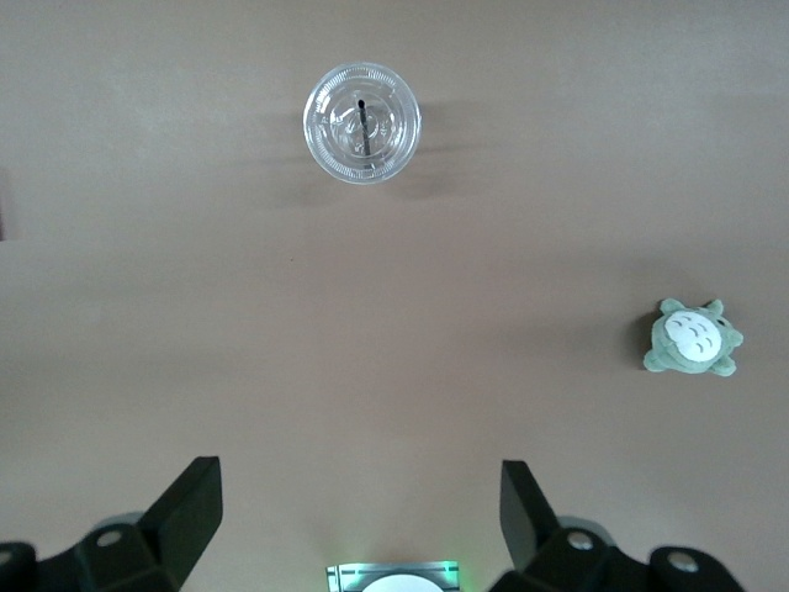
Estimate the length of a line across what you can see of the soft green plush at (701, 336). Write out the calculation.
True span ≈ 10.7 cm
Opposite edges: (653, 334), (742, 339)
Apparent span = √((742 - 653)² + (339 - 334)²) = 89 px
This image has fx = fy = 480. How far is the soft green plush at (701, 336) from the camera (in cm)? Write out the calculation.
Depth = focal length · true span / apparent span = 480 · 10.7 / 89 = 57.7 cm
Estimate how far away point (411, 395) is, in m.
0.624
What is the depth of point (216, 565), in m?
0.701
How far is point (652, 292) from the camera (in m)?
0.586
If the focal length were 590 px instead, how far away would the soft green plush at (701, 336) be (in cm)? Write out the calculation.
Depth = focal length · true span / apparent span = 590 · 10.7 / 89 = 70.9 cm
